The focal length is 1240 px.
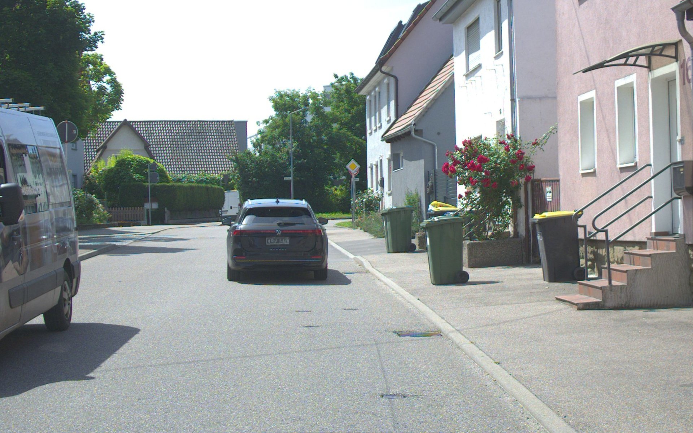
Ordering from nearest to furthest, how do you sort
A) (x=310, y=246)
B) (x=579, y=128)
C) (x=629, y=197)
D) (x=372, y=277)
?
1. (x=629, y=197)
2. (x=579, y=128)
3. (x=310, y=246)
4. (x=372, y=277)

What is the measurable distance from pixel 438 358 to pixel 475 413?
2.94 meters

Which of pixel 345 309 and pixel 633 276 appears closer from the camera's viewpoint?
pixel 633 276

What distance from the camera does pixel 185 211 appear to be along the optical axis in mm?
69721

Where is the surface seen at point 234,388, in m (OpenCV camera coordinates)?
(-0.87, 1.39, 9.83)

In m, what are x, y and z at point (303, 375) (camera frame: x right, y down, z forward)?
(-0.35, 1.38, 10.52)

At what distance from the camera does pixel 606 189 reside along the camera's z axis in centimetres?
1823

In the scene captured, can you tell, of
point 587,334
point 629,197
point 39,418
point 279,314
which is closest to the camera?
point 39,418

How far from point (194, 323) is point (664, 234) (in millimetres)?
6023

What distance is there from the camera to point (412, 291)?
1894 centimetres

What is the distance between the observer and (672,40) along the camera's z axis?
49.9 feet

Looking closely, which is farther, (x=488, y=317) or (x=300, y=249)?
(x=300, y=249)

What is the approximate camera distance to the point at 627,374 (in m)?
10.1

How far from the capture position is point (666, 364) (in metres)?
10.5

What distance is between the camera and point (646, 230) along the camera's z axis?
53.3ft

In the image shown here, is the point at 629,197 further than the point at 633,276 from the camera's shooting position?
Yes

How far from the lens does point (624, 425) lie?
8.05 m

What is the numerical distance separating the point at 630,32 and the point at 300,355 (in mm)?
7684

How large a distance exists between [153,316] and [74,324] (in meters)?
1.38

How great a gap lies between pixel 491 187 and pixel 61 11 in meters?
19.4

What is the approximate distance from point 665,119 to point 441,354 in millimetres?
5366

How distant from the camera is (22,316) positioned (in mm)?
11266

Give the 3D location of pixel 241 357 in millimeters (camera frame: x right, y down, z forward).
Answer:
(-972, 1363, 11686)
